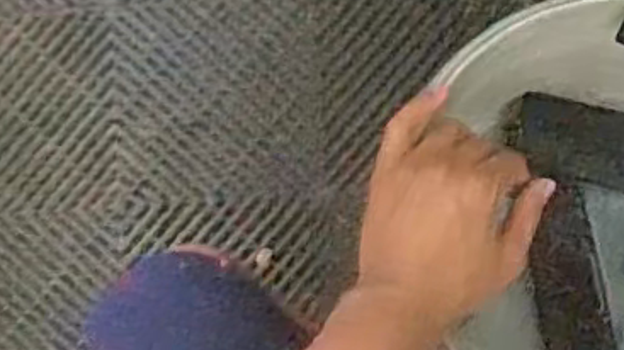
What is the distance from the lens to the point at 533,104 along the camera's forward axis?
81.9 cm

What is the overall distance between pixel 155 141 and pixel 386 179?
413 mm

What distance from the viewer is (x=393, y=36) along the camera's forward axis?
0.956m

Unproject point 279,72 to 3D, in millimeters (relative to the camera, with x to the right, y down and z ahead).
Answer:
(-32, -103, 971)

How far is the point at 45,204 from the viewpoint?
3.189 ft

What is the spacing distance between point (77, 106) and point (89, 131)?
1.14 inches

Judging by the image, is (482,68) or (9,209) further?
(9,209)

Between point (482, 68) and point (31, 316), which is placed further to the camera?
point (31, 316)

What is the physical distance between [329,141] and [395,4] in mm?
151

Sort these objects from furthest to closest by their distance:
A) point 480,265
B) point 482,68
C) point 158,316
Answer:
point 158,316 → point 482,68 → point 480,265

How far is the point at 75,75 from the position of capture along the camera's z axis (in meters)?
0.985

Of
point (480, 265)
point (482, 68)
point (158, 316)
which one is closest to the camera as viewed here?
point (480, 265)

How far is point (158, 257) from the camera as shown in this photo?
3.125 ft

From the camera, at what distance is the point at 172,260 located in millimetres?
951

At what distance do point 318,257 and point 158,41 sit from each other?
0.271 m

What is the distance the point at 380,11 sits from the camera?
956mm

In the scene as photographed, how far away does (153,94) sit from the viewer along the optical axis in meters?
0.974

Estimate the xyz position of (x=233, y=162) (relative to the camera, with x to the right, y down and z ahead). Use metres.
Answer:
(-0.077, -0.012, 0.962)

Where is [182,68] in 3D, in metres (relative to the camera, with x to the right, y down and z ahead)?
(-0.129, -0.106, 0.980)

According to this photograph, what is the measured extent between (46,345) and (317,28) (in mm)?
409

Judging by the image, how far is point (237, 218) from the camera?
0.952m

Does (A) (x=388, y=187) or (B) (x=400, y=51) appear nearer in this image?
(A) (x=388, y=187)

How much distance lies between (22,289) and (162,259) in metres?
0.141
